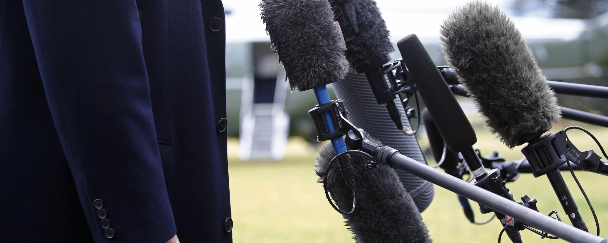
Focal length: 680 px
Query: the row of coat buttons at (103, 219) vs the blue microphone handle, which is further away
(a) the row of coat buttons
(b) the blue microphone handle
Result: b
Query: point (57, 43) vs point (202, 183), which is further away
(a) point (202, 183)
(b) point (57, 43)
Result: a
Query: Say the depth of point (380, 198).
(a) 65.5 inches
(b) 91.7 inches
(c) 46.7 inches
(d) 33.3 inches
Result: c
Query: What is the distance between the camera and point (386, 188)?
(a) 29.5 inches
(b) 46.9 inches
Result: b
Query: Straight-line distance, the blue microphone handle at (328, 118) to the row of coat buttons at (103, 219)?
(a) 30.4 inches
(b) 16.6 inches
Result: b
